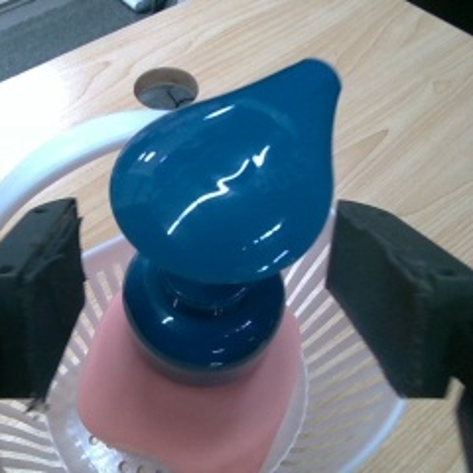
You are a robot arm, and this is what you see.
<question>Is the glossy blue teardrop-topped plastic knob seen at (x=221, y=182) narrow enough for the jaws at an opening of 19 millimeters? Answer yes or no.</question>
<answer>no</answer>
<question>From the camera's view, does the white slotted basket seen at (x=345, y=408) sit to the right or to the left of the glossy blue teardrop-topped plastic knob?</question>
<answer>right</answer>
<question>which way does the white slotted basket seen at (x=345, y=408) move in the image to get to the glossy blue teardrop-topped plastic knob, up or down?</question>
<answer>up</answer>
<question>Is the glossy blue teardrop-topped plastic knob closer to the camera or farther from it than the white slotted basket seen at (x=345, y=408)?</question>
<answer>closer</answer>
